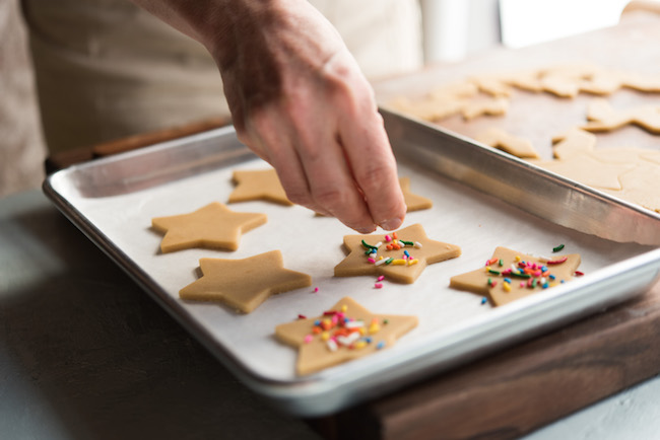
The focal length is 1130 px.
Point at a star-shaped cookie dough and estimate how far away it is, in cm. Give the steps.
Pixel: (341, 335)
Edges: (279, 340), (416, 320)
Size in the image = √((416 - 279)² + (340 - 320)²) = 138 px
True size ≈ 7.6 cm
Distance from the camera = focal length · true size / size in the image = 1130 · 7.6 / 138 = 62.2 cm
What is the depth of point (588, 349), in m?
0.606
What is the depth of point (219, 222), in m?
0.785
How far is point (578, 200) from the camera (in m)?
0.731
